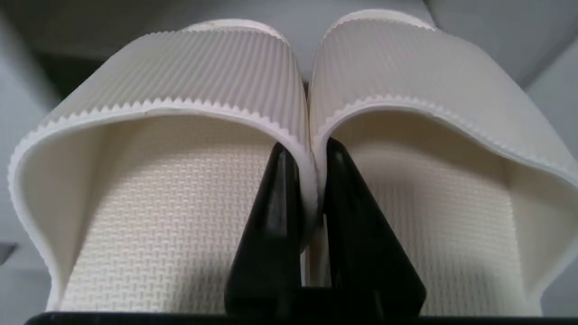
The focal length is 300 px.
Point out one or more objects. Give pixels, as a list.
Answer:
- white slippers (181,117)

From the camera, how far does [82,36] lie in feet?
0.73

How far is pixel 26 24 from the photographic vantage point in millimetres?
212
